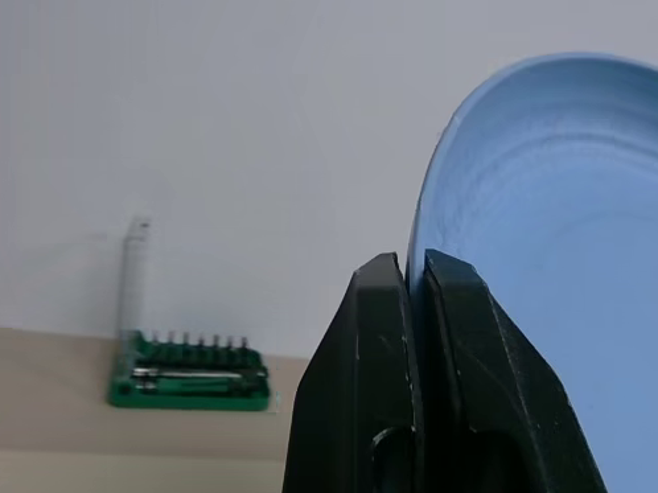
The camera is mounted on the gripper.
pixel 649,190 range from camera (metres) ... 0.163
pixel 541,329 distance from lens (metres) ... 0.126
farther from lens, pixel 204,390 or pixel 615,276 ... pixel 204,390
